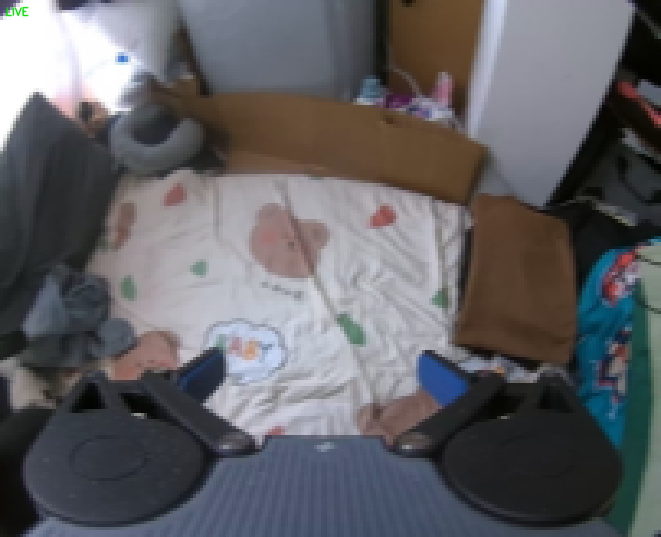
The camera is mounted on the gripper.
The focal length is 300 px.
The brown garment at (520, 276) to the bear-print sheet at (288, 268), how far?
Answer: 19.4in
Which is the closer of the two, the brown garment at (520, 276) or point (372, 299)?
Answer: The brown garment at (520, 276)
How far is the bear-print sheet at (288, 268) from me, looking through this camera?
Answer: 26.8in
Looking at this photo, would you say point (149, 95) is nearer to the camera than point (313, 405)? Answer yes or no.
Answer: No
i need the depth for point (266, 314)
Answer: 24.9in
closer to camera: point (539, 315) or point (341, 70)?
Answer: Point (539, 315)
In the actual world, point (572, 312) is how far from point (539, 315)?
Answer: 3.7in
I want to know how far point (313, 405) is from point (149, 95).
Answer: 40.5in
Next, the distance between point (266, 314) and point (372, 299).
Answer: 8.9in
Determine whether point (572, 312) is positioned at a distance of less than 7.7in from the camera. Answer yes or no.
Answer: No
